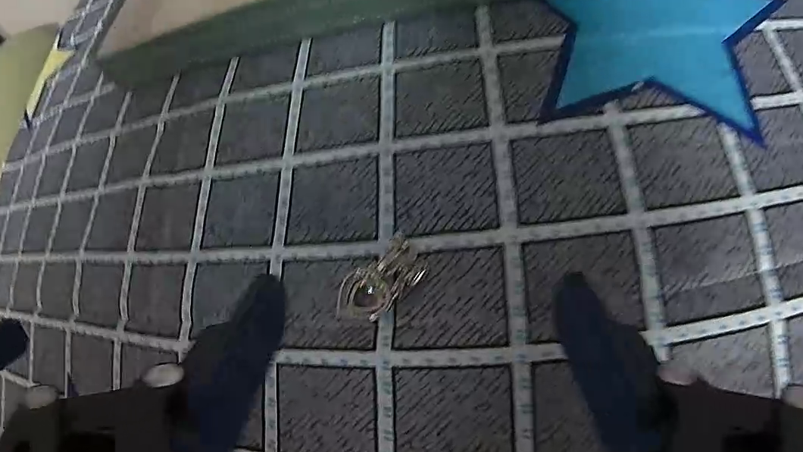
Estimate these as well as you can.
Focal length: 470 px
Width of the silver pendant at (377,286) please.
1.7 centimetres
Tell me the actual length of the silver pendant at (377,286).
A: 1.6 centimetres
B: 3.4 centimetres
B
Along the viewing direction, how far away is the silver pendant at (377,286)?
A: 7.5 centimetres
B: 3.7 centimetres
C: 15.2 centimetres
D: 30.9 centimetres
C
